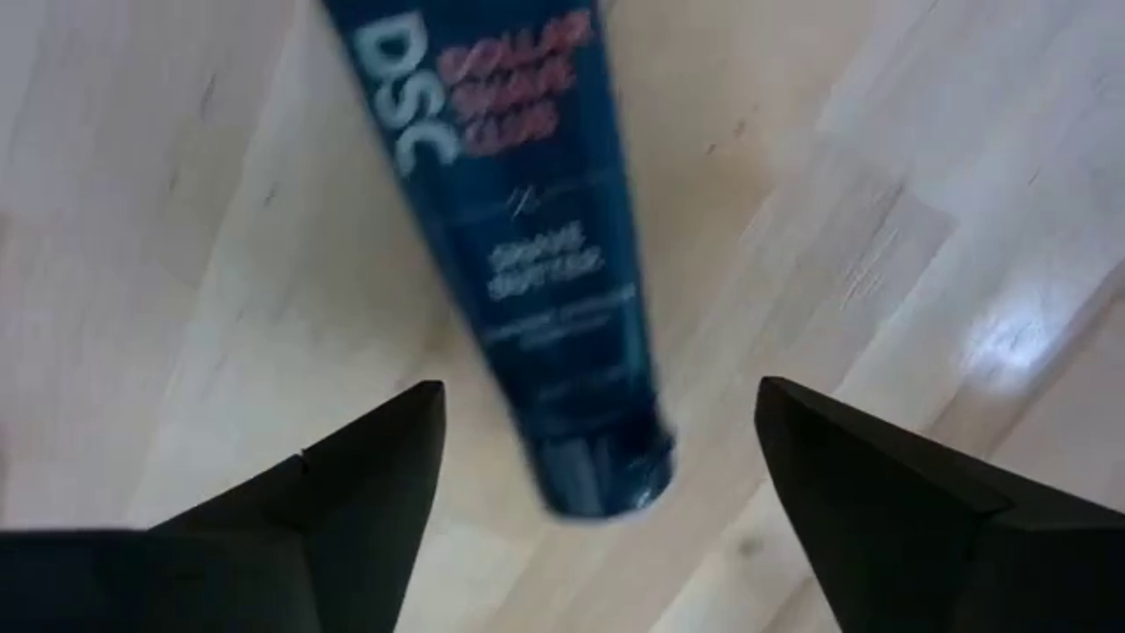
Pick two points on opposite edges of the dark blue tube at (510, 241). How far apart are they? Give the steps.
Physical size ≈ 3.4 cm
Endpoints: (440, 271), (628, 193)
Apparent size = √((628 − 440)² + (271 − 193)²) = 204 px
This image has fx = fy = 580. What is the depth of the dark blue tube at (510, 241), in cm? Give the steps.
Distance = focal length × physical size / apparent size = 580 × 3.4 / 204 = 9.7 cm
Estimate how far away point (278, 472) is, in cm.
7.1
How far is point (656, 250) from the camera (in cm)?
11.6
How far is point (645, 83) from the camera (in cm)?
10.3
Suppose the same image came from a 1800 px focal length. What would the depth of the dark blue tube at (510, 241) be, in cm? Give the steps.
Distance = focal length × physical size / apparent size = 1800 × 3.4 / 204 = 30.0 cm
